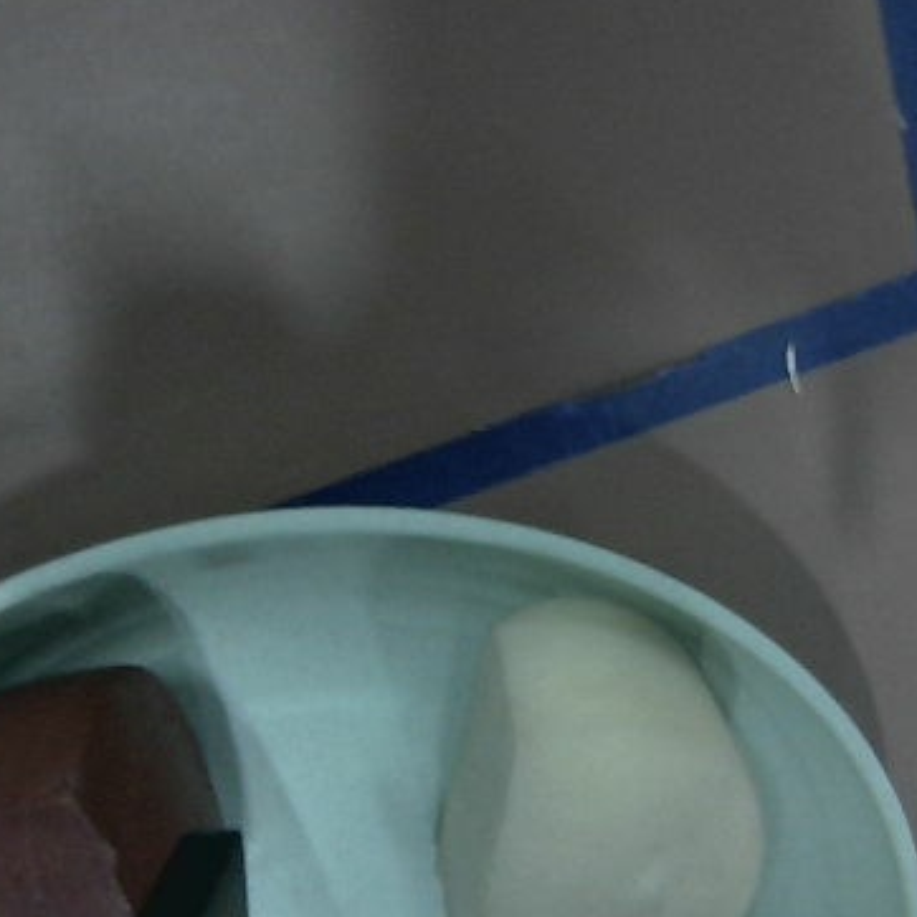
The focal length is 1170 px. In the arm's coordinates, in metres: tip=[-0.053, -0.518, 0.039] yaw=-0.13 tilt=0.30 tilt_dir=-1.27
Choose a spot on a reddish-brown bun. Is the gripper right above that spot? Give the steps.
Reddish-brown bun: pixel (34, 839)
Going straight down, the gripper lands at: (588, 857)
Offset right in the image ≈ -0.071 m
Offset up in the image ≈ 0.014 m
Image right, in the arm's axes = (cos(yaw), sin(yaw)) = (cos(-0.13), sin(-0.13)) = (0.992, -0.130)
Image up, in the arm's axes = (-sin(yaw), cos(yaw)) = (0.130, 0.992)
Move = offset right × image right + offset up × image up = -0.071 × (0.992, -0.130) + 0.014 × (0.130, 0.992) = (-0.069, 0.023) m
New position = tip + move = (-0.053, -0.518) + (-0.069, 0.023) = (-0.122, -0.495) m
Length of the move = √((-0.069)² + 0.023²) = 0.073 m
Lined up (within 0.02 m)? 0.073 ≥ 0.02, so no
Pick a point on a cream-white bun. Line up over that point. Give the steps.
Cream-white bun: pixel (596, 801)
Going straight down, the gripper lands at: (588, 857)
Offset right in the image ≈ 0.001 m
Offset up in the image ≈ 0.010 m
Image right, in the arm's axes = (cos(yaw), sin(yaw)) = (cos(-0.13), sin(-0.13)) = (0.992, -0.130)
Image up, in the arm's axes = (-sin(yaw), cos(yaw)) = (0.130, 0.992)
Move = offset right × image right + offset up × image up = 0.001 × (0.992, -0.130) + 0.010 × (0.130, 0.992) = (0.002, 0.010) m
New position = tip + move = (-0.053, -0.518) + (0.002, 0.010) = (-0.051, -0.508) m
Length of the move = √(0.002² + 0.010²) = 0.010 m
Lined up to begin with (within 0.02 m)? 0.010 < 0.02, so yes
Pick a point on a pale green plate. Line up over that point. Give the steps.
Pale green plate: pixel (338, 614)
Going straight down, the gripper lands at: (588, 857)
Offset right in the image ≈ -0.033 m
Offset up in the image ≈ 0.021 m
Image right, in the arm's axes = (cos(yaw), sin(yaw)) = (cos(-0.13), sin(-0.13)) = (0.992, -0.130)
Image up, in the arm's axes = (-sin(yaw), cos(yaw)) = (0.130, 0.992)
Move = offset right × image right + offset up × image up = -0.033 × (0.992, -0.130) + 0.021 × (0.130, 0.992) = (-0.030, 0.025) m
New position = tip + move = (-0.053, -0.518) + (-0.030, 0.025) = (-0.083, -0.493) m
Length of the move = √((-0.030)² + 0.025²) = 0.039 m
Lined up to begin with (within 0.02 m)? 0.039 ≥ 0.02, so no
